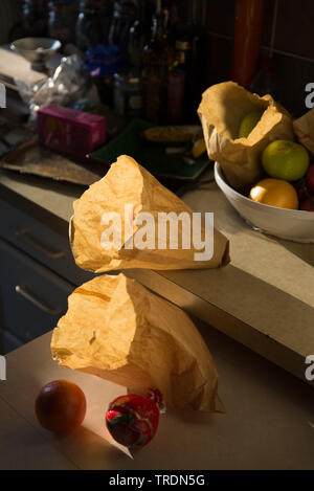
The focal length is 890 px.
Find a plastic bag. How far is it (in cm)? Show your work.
Position in the image: (57, 86)
Endpoints: (25, 102), (85, 71)
Size in the image = √((85 - 25)² + (102 - 71)²) = 68 px
Actual size ≈ 16.3 cm
Depth = focal length × actual size / size in the image = 890 × 16.3 / 68 = 213.3 cm
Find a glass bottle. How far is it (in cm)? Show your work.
Position in the image: (178, 83)
Endpoints: (173, 123), (183, 40)
Size in the image = √((183 - 173)² + (123 - 40)²) = 84 px
Actual size ≈ 19.7 cm
Depth = focal length × actual size / size in the image = 890 × 19.7 / 84 = 208.7 cm
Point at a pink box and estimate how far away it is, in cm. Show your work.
Position in the image: (70, 130)
Endpoints: (37, 121), (105, 138)
Size in the image = √((105 - 37)² + (138 - 121)²) = 70 px
Actual size ≈ 15.7 cm
Depth = focal length × actual size / size in the image = 890 × 15.7 / 70 = 199.6 cm
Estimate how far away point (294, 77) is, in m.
2.04
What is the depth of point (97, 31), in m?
2.37
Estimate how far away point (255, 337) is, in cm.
154.3
